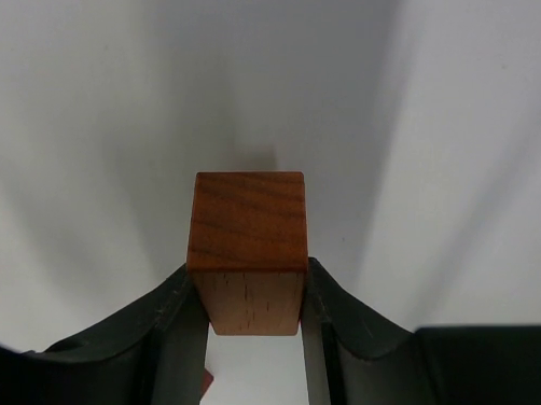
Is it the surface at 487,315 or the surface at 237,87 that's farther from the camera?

the surface at 487,315

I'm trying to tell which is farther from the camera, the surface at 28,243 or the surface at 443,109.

The surface at 28,243, I'd say.

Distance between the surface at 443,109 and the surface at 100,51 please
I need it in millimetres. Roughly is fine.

About 93 mm, straight-line.

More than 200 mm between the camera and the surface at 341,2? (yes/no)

no

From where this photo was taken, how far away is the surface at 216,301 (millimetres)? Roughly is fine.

Roughly 118 mm.

